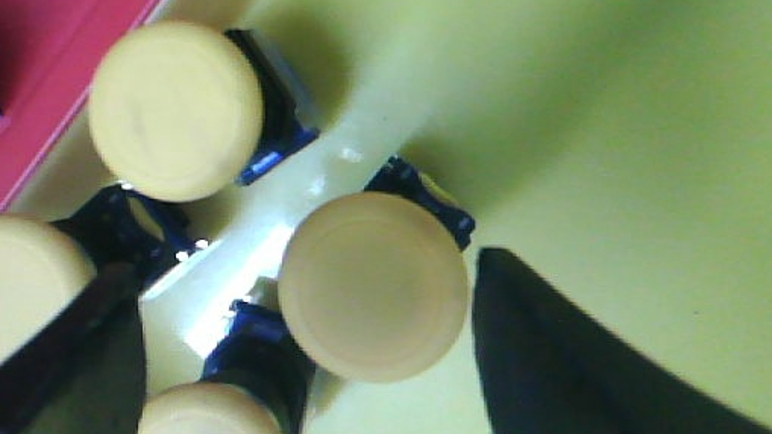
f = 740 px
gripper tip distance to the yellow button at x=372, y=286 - 3 cm.
